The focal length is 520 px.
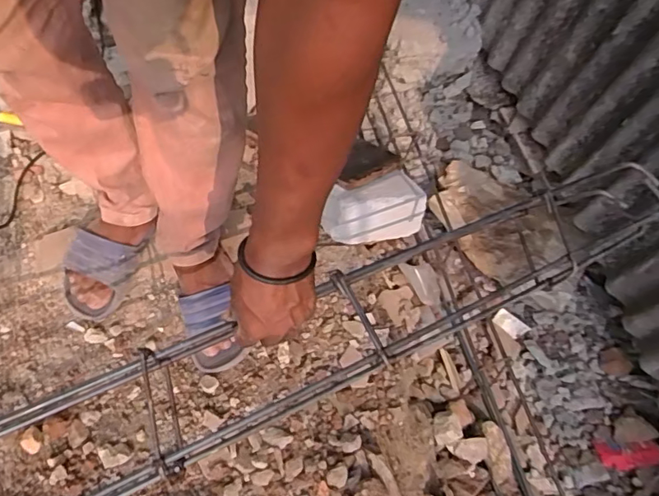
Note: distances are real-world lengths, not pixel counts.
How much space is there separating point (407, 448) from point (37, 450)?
0.568m

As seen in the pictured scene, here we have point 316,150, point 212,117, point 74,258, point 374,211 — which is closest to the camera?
point 316,150

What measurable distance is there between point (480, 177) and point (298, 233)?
1.000 meters

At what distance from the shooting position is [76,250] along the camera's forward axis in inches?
31.69

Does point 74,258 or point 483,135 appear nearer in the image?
point 74,258

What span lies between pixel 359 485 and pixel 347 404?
0.455 feet

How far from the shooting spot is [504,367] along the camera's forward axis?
114.0cm

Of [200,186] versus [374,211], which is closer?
[200,186]

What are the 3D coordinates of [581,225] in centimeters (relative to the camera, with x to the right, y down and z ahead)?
(52.7, -4.8, 114.6)

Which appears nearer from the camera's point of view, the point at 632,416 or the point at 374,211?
the point at 374,211

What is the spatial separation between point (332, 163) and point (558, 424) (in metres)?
1.018

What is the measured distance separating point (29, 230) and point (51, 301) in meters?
0.170

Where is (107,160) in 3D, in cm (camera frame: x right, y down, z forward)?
(-31.3, -12.3, 70.1)

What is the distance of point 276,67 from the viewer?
1.025ft

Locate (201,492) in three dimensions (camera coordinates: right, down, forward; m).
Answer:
(-0.173, 0.327, 0.679)

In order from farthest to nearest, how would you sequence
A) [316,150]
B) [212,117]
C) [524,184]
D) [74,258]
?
[524,184]
[74,258]
[212,117]
[316,150]

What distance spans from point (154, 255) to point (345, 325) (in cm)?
36.2

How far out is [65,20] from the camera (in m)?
0.534

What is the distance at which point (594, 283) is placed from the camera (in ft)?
4.174

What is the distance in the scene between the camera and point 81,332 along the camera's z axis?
0.782m

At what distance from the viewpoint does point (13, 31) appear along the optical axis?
18.83 inches

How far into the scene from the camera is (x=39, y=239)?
2.849 ft

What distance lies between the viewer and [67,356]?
75.1cm
